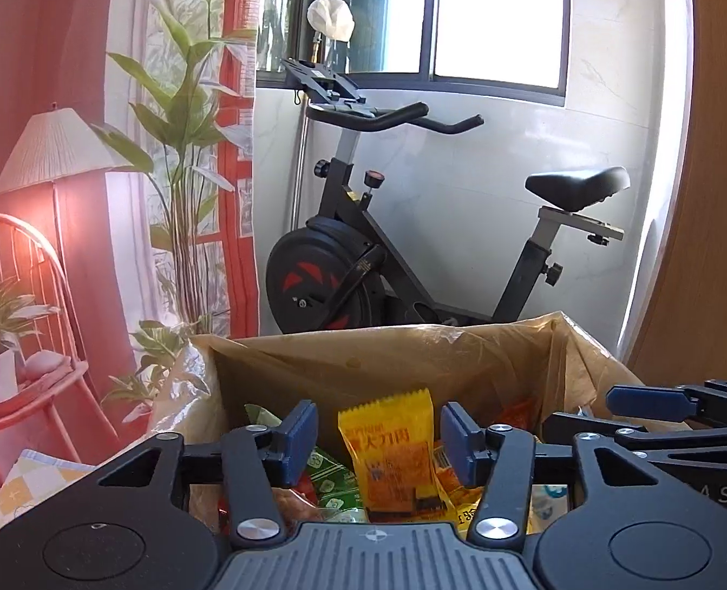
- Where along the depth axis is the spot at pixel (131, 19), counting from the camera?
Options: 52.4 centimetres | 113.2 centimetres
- 52.4 centimetres
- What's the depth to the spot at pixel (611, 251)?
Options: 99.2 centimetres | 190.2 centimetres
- 99.2 centimetres
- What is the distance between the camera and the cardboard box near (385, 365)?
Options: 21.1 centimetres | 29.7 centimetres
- 29.7 centimetres
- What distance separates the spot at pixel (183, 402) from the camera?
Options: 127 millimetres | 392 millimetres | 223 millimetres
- 223 millimetres
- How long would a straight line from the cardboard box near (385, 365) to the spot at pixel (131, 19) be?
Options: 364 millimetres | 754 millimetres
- 754 millimetres
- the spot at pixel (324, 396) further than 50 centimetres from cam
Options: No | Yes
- No
